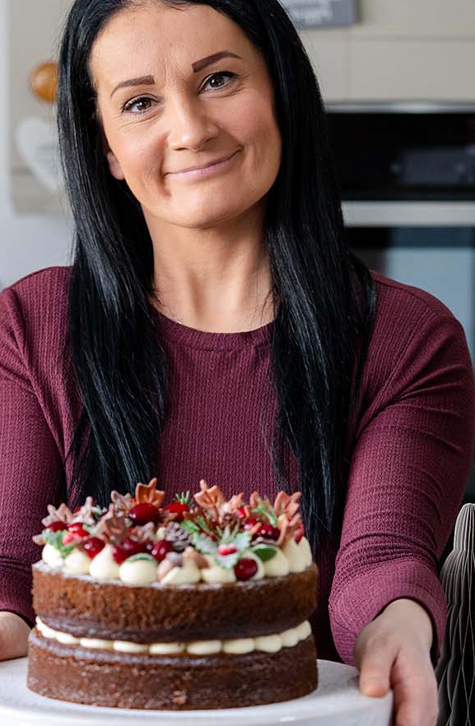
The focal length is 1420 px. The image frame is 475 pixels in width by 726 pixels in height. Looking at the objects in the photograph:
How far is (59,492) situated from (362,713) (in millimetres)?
600

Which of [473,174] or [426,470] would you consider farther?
[473,174]

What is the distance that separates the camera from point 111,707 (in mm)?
926

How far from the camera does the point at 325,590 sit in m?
1.42

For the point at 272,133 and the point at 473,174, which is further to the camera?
the point at 473,174

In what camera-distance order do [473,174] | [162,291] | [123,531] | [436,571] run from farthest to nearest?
[473,174] > [162,291] > [436,571] > [123,531]

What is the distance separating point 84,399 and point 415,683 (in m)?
0.57

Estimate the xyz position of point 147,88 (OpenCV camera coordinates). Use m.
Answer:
(-0.08, -0.26, 1.35)

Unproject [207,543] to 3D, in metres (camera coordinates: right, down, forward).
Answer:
(-0.02, 0.12, 0.97)

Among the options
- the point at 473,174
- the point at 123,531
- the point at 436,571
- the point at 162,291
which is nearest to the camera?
the point at 123,531

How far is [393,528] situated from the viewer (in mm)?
1239

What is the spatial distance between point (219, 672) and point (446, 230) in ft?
5.57

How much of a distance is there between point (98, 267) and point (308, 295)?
23 cm

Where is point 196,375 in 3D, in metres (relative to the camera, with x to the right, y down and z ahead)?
(-0.04, 0.01, 1.49)

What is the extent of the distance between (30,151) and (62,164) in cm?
100

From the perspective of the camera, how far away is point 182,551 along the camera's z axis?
0.96m

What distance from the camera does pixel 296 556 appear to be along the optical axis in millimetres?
1010

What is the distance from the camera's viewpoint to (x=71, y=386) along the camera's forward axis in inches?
57.9

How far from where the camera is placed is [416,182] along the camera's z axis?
2.49 m

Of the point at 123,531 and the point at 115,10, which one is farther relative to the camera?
the point at 115,10

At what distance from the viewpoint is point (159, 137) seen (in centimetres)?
135

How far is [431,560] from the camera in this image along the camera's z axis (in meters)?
1.24

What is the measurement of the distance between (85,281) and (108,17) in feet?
0.93
